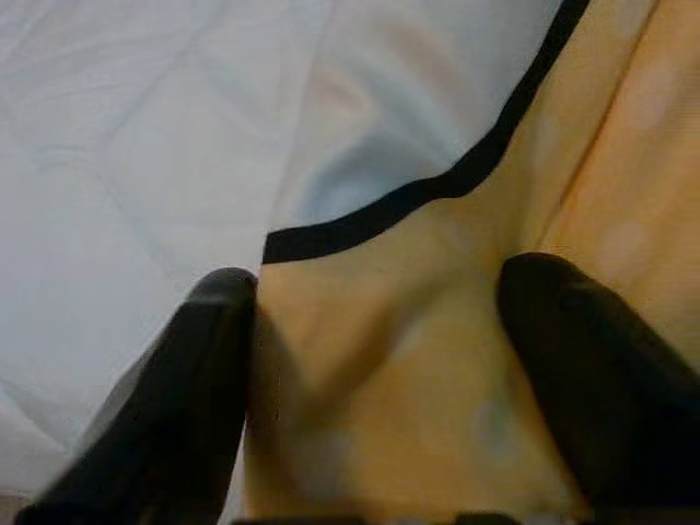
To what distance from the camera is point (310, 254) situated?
0.08 metres

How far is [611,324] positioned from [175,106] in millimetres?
168

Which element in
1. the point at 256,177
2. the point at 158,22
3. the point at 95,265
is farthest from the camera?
the point at 158,22

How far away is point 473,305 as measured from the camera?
0.09 metres

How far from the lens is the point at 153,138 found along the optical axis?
17.5 centimetres

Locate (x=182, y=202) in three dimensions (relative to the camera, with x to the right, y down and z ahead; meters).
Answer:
(-0.060, -0.021, 0.157)

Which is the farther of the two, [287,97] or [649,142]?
[287,97]

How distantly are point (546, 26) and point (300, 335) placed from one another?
0.282 feet

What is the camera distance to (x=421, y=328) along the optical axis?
8.2 cm

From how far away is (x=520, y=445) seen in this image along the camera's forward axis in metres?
0.08

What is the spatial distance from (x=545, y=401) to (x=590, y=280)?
0.03 m

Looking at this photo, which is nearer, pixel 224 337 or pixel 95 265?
pixel 224 337

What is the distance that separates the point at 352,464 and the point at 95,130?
188 millimetres

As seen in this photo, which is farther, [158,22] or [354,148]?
[158,22]

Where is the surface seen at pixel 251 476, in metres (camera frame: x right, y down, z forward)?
(-0.018, 0.038, 0.080)

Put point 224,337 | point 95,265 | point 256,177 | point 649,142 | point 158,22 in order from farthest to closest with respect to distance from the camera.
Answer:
point 158,22, point 95,265, point 256,177, point 649,142, point 224,337

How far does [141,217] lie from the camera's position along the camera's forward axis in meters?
0.17

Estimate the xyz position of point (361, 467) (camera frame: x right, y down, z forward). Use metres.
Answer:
(0.002, 0.036, 0.077)

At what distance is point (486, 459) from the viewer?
0.08 m

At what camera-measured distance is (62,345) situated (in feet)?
0.56

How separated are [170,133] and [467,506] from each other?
0.16m

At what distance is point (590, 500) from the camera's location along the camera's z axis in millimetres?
71

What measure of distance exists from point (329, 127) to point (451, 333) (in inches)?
1.90
